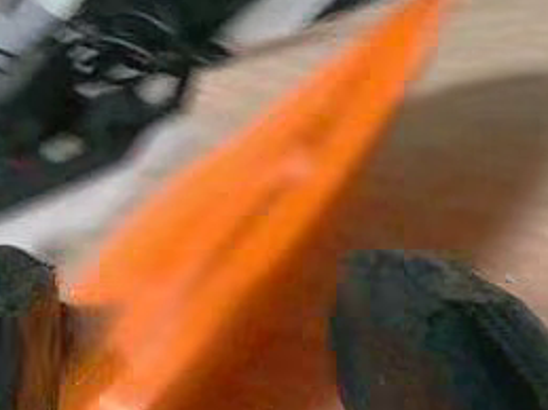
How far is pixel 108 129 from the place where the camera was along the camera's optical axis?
0.510 meters

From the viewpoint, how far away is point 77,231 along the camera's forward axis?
45.9 cm

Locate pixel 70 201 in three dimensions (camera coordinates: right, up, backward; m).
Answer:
(-0.125, 0.002, -0.511)

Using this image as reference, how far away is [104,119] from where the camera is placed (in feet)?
1.694

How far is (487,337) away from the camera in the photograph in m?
0.076

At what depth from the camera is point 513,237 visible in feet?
0.780

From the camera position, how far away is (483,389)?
72 millimetres

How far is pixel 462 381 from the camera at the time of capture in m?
0.073

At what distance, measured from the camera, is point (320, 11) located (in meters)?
0.489

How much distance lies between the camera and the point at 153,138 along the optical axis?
520 millimetres
